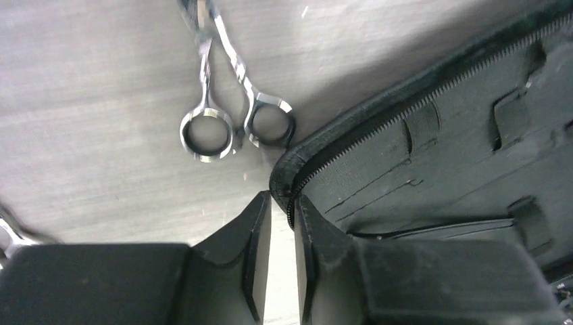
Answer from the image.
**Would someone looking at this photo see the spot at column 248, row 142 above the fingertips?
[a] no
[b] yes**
b

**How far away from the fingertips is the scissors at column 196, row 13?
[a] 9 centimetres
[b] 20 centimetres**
a

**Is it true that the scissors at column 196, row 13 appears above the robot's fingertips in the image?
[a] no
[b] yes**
b

